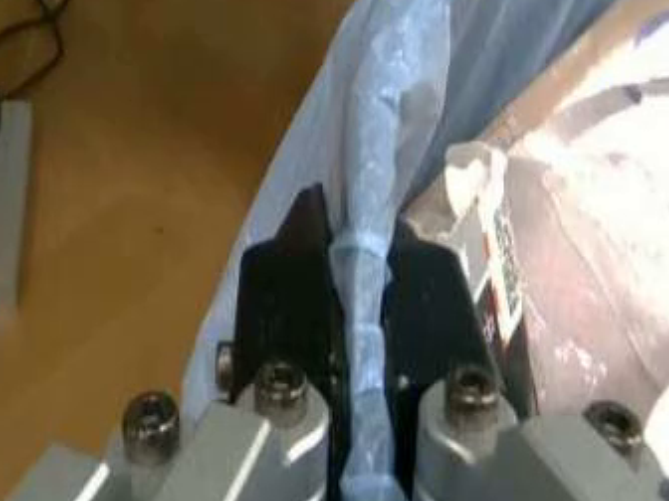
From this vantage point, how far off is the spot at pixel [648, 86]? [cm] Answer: 17.2 cm
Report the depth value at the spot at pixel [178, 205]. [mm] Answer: 1033 mm
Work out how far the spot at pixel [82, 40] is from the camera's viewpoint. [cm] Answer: 111.1 cm
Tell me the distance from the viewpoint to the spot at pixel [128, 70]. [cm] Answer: 111.6 cm
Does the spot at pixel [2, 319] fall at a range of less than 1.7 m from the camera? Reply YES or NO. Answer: YES
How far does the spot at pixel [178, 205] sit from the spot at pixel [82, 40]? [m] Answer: 0.308 m
